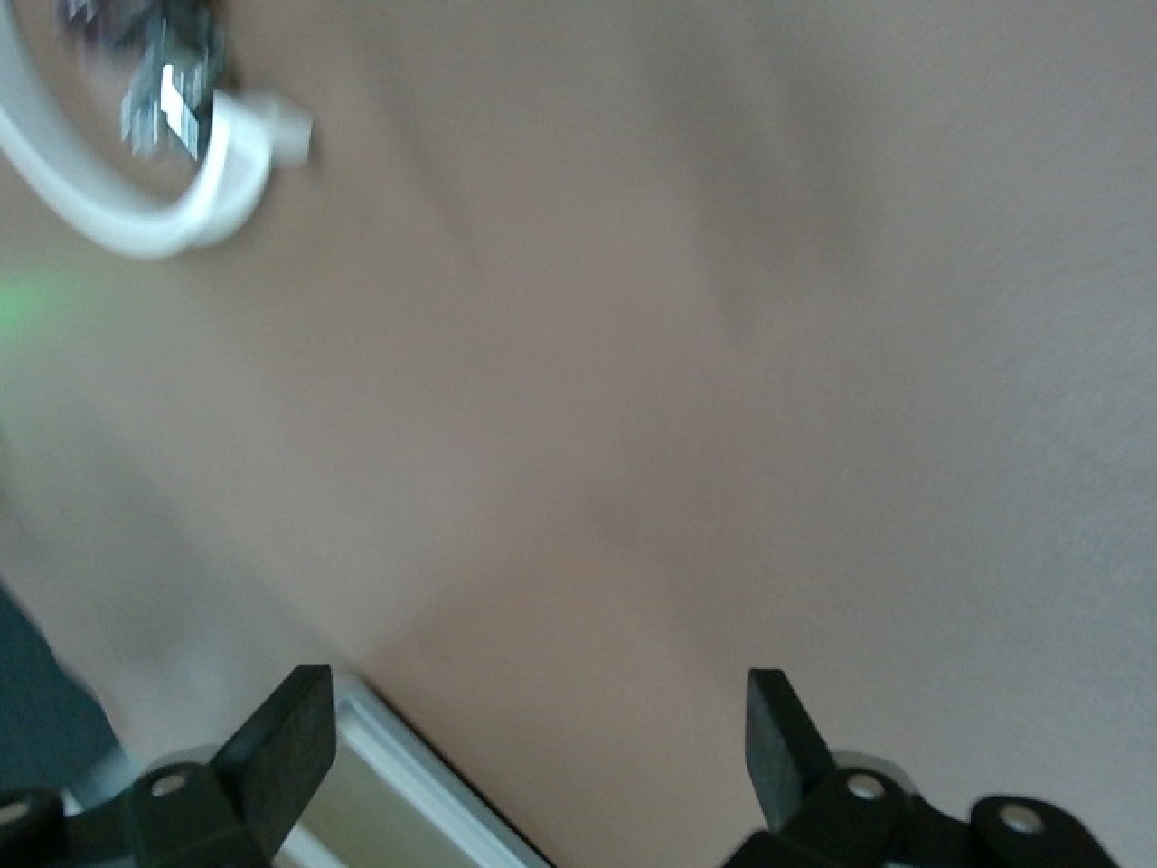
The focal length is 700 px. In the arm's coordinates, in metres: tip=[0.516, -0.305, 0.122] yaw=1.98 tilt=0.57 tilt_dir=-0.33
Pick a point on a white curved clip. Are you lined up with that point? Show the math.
White curved clip: at (263, 131)
Where the gripper would land: (687, 455)
Error right in the picture ≈ -0.161 m
Error up in the picture ≈ 0.113 m
Picture right, in the arm's axes = (cos(yaw), sin(yaw)) = (cos(1.98), sin(1.98)) = (-0.398, 0.917)
Picture up, in the arm's axes = (-sin(yaw), cos(yaw)) = (-0.917, -0.398)
Move = error right × picture right + error up × picture up = -0.161 × (-0.398, 0.917) + 0.113 × (-0.917, -0.398) = (-0.040, -0.193) m
Target = tip + move = (0.516, -0.305) + (-0.040, -0.193) = (0.476, -0.498) m
Distance to move = √((-0.040)² + (-0.193)²) = 0.197 m
Lined up (within 0.02 m)? 0.197 ≥ 0.02, so no
